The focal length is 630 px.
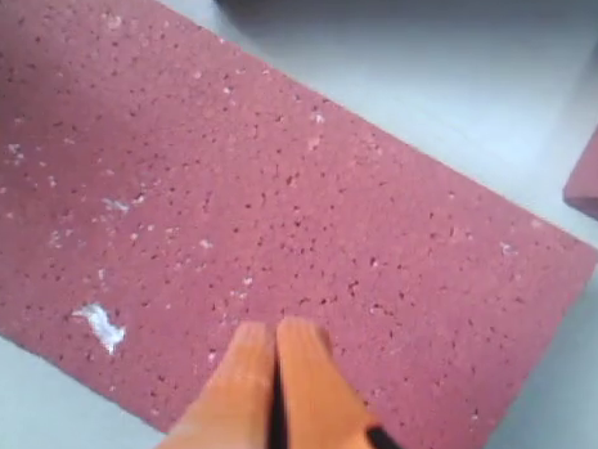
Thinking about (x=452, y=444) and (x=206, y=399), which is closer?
(x=206, y=399)

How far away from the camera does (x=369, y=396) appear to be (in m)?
0.186

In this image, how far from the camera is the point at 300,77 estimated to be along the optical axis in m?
0.242

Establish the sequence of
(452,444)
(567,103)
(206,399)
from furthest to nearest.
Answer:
(567,103)
(452,444)
(206,399)

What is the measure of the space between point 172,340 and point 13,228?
59mm

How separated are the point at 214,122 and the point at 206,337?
2.56 inches

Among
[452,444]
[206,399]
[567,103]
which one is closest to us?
[206,399]

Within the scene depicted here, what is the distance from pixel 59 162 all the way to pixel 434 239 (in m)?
0.114

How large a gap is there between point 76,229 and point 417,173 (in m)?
0.104

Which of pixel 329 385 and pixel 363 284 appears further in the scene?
pixel 363 284

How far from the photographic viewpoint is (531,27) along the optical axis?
0.242m

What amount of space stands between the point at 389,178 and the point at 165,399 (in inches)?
3.71

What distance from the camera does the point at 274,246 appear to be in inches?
7.51

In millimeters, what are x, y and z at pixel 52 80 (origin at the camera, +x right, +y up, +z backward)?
(-75, 44, -190)

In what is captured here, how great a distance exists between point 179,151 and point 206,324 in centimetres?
5.3

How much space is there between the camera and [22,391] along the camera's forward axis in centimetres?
24.9

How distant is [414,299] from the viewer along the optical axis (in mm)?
185

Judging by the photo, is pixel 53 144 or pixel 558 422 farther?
pixel 558 422

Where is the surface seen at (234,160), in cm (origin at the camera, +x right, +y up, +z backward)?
(-1.9, 1.9, -19.0)

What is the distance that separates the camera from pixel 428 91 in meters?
0.242

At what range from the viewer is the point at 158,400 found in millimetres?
193

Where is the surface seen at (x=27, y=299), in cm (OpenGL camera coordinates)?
(-8.2, -2.3, -19.3)

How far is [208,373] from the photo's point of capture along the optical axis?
0.192 m
